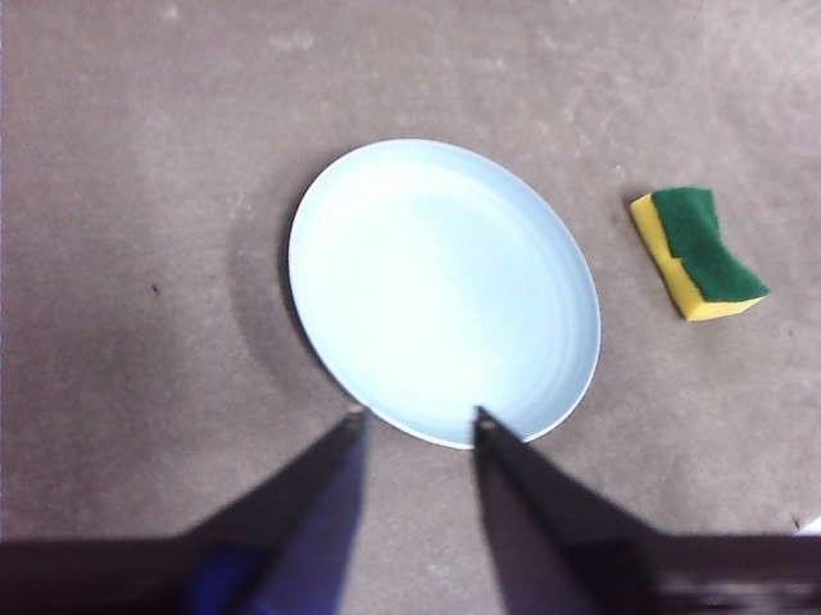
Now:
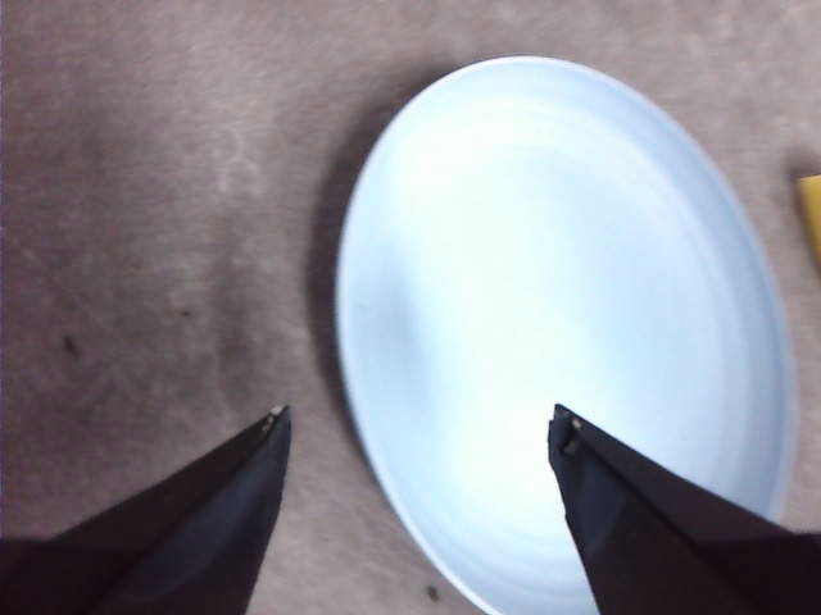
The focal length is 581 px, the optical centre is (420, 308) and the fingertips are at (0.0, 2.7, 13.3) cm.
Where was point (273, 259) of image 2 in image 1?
[260, 251]
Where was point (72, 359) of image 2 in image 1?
[156, 295]
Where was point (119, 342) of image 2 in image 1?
[180, 288]
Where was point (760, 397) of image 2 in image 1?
[584, 335]
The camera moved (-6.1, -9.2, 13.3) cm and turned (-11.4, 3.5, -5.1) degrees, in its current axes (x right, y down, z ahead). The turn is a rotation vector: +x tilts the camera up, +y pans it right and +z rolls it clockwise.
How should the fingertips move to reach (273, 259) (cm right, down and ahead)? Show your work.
Match in image 1: (260, 251)
Lens distortion: small
With the camera's turn undone = (260, 251) rotated by (11.4, -3.5, 5.1) degrees = (225, 111)
Shift in y = 111 - 259 = -148 px
Pixels from centre = 111 - 308 = -197 px
Depth = (focal length * move down - pixels from centre * move ahead) / shift = (581 * (-9.2) - (-197) * 13.3) / (-148) = (-5345.2 - (-2620.1)) / (-148) = -2725.1 / (-148) = 18.4 cm
Right of the camera = (x - centre x) * depth / focal length = (273 - 420) * 18.4 / 581 = -4.7 cm
Down from the camera = (y - centre y) * depth / focal length = (259 - 308) * 18.4 / 581 = -1.6 cm
Offset = (right, down, depth) - fingertips = (-4.7, -1.6, 18.4) - (0.0, 2.7, 13.3) = (-4.7, -4.3, 5.1) cm
Between the fingers? no
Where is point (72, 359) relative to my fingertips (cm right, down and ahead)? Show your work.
Match in image 1: (156, 295)
Lens distortion: small
With the camera's turn undone = (156, 295) rotated by (11.4, -3.5, 5.1) degrees = (111, 148)
Shift in y = 148 - 359 = -211 px
Pixels from centre = 148 - 308 = -160 px
Depth = (focal length * move down - pixels from centre * move ahead) / shift = (581 * (-9.2) - (-160) * 13.3) / (-211) = (-5345.2 - (-2128)) / (-211) = -3217.2 / (-211) = 15.2 cm
Right of the camera = (x - centre x) * depth / focal length = (72 - 420) * 15.2 / 581 = -9.1 cm
Down from the camera = (y - centre y) * depth / focal length = (359 - 308) * 15.2 / 581 = 1.3 cm
Offset = (right, down, depth) - fingertips = (-9.1, 1.3, 15.2) - (0.0, 2.7, 13.3) = (-9.1, -1.4, 1.9) cm
Between the fingers? no
